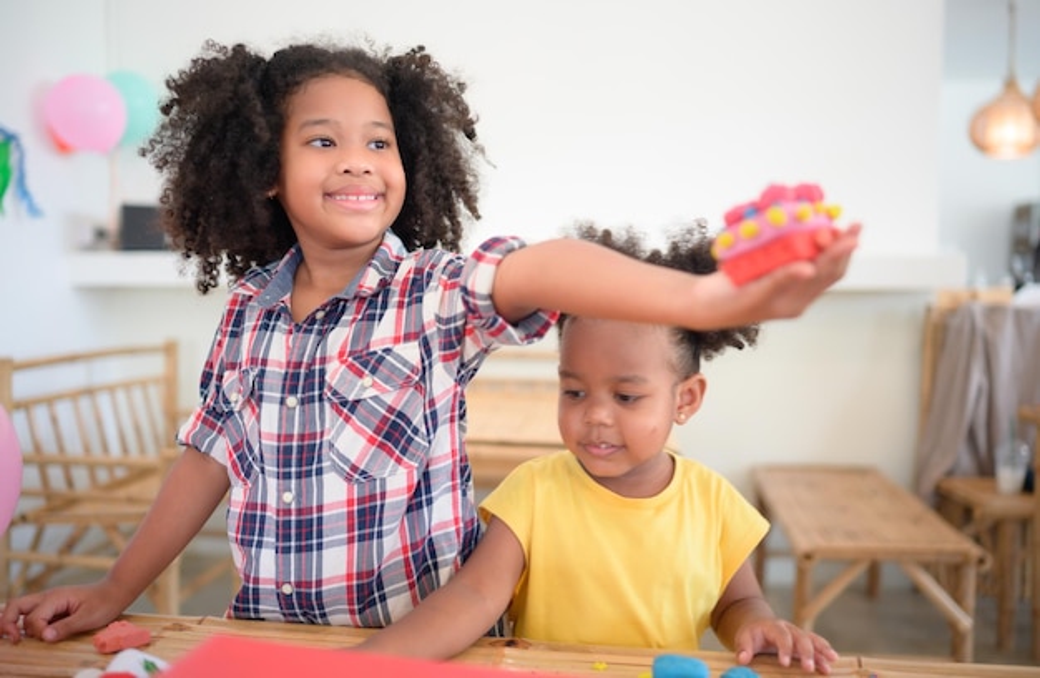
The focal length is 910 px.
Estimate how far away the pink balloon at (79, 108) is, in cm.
334.8
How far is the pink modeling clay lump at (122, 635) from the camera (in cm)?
82.4
